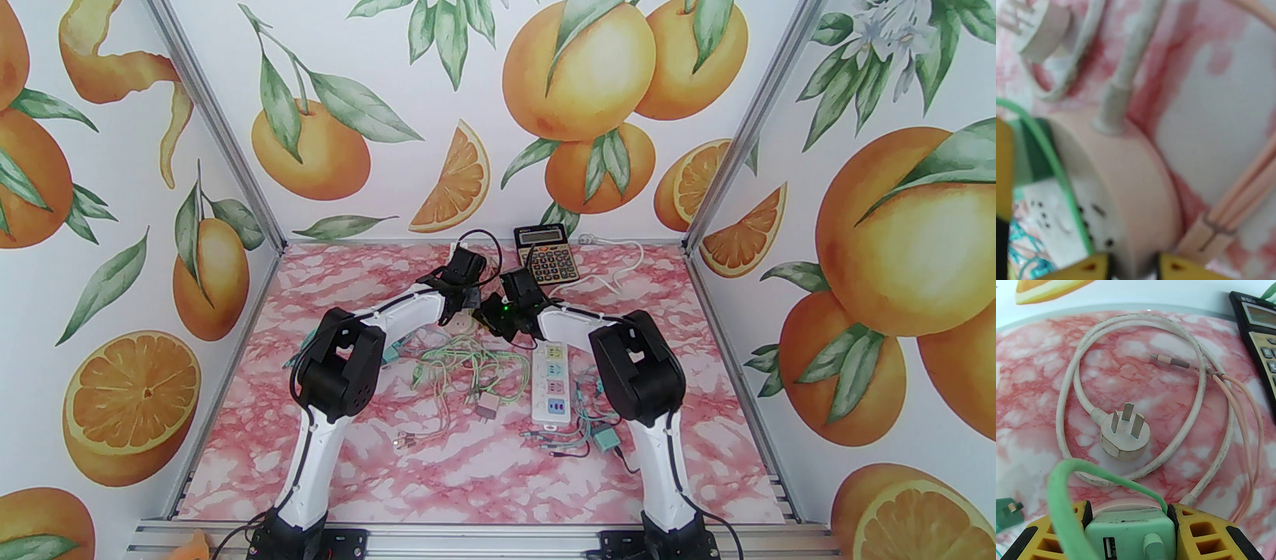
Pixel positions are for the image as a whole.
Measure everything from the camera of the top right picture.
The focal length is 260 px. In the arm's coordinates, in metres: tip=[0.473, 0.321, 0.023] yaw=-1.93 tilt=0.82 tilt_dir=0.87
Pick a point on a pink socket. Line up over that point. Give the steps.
Pink socket: at (1134, 183)
Spot straight below the gripper: (1141, 269)
Offset right in the image: about -0.006 m
Offset up in the image: about 0.033 m
Image right, in the arm's axes = (cos(yaw), sin(yaw)) = (cos(-1.93), sin(-1.93)) = (-0.352, -0.936)
Image up, in the arm's axes = (-sin(yaw), cos(yaw)) = (0.936, -0.352)
Move = offset right * image right + offset up * image up = -0.006 * (-0.352, -0.936) + 0.033 * (0.936, -0.352) = (0.033, -0.006) m
New position = tip + move = (0.473, 0.321) + (0.033, -0.006) = (0.506, 0.315) m
Length of the move = sqrt(0.033^2 + (-0.006)^2) = 0.034 m
Lined up already (within 0.02 m)? 0.034 >= 0.02, so no
